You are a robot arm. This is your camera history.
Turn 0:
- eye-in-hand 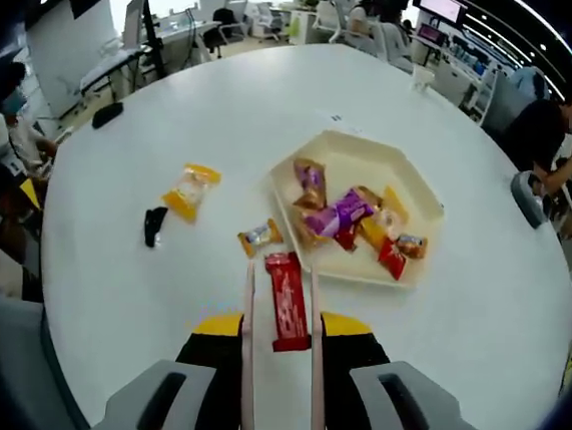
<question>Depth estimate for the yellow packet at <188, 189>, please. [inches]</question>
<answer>9.0 inches</answer>
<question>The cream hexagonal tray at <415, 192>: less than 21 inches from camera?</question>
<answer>yes</answer>
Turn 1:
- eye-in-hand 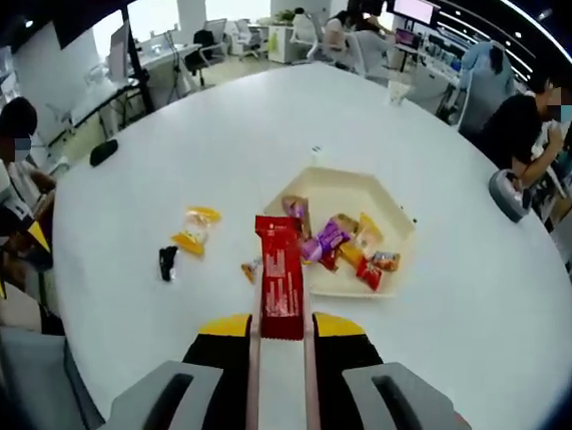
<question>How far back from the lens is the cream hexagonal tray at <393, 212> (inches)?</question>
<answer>11.7 inches</answer>
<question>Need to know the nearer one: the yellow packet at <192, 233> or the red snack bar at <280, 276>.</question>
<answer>the red snack bar</answer>
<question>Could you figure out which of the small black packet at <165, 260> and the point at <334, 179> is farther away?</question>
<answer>the point at <334, 179></answer>
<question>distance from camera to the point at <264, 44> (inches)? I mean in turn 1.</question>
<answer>124.2 inches</answer>
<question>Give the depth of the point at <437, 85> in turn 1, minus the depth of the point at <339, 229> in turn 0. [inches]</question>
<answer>51.5 inches</answer>
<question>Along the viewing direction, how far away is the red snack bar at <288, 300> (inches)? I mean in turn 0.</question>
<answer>7.0 inches</answer>
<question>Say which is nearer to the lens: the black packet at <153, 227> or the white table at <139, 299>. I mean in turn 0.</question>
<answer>the white table</answer>
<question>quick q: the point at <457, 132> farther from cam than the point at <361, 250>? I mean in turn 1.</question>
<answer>yes</answer>
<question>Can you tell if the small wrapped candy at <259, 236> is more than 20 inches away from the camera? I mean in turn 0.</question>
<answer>no</answer>
